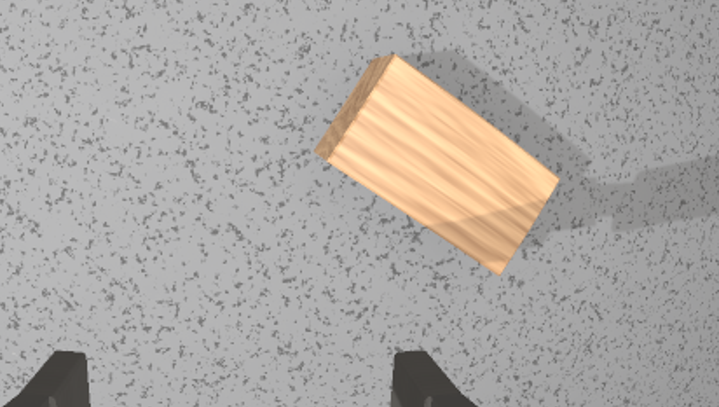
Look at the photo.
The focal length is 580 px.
Tell me the distance between the camera and the block at pixel (438, 161). Measure in inches.
Answer: 10.5in.
Tell me the distance between the camera and the point at (627, 86). Measure in inches.
Answer: 13.1in.
Tell me the distance between the camera and the point at (335, 317). Measure in inches.
Answer: 12.5in.
Tell me the distance between the camera and the point at (522, 7). Measure in inches.
Answer: 12.1in.
